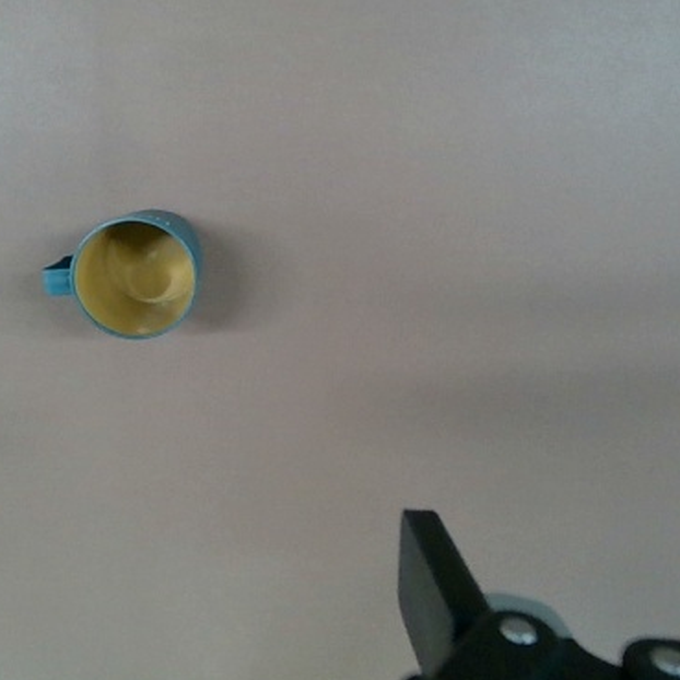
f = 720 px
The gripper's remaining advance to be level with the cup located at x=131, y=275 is 15.7 inches.
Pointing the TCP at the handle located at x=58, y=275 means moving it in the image up.
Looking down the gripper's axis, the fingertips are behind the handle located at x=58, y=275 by 12.9 inches.
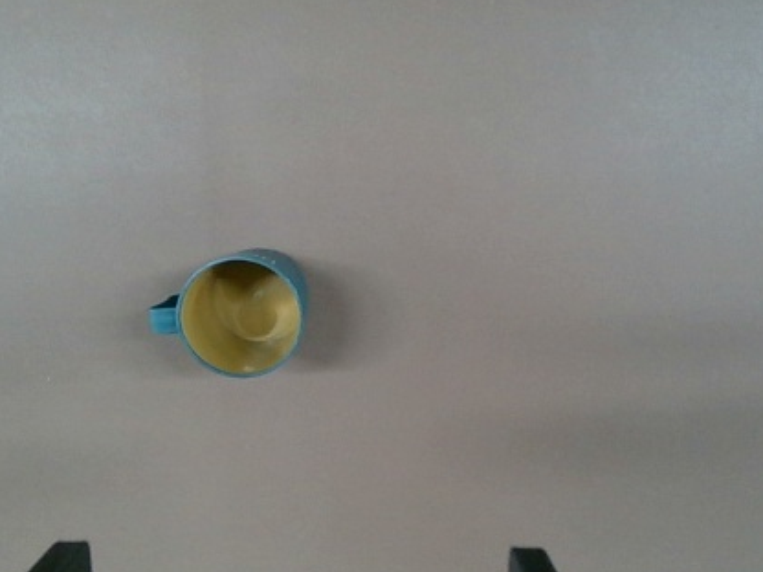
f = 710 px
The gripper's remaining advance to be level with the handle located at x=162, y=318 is 12.9 inches.
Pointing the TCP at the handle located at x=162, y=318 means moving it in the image up.
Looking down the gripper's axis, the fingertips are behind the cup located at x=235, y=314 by 15.7 inches.
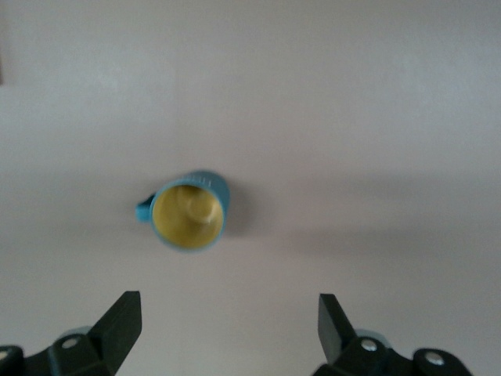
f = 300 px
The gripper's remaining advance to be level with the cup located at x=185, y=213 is 10.4 inches.
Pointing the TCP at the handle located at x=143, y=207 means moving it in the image up.
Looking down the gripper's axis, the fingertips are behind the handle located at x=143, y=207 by 7.9 inches.
